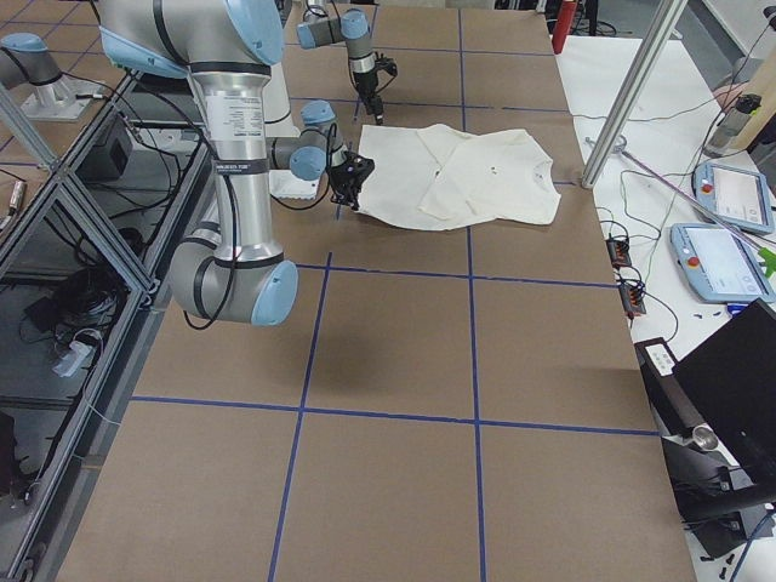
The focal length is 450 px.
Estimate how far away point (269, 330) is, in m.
1.141
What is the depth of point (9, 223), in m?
1.374
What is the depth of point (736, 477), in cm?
97.9
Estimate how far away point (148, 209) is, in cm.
238.2
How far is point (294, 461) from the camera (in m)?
0.957
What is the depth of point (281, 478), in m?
0.938
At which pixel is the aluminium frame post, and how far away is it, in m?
(665, 22), 1.025 m
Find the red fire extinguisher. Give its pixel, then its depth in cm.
(560, 35), 206.1 cm
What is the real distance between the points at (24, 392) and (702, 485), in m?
2.298
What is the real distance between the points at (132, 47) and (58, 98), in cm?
143.3
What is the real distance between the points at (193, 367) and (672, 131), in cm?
192.9
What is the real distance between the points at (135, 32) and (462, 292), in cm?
88.8
